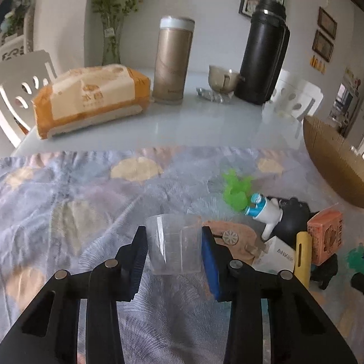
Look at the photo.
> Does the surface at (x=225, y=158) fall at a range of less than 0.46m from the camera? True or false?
true
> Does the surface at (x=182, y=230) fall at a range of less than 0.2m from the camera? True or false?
true
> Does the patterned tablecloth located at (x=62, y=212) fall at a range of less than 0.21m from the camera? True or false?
true
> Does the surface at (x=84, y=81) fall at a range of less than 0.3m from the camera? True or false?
true
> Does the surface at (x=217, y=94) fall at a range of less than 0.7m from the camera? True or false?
true
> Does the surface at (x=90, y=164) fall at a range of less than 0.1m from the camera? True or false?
false
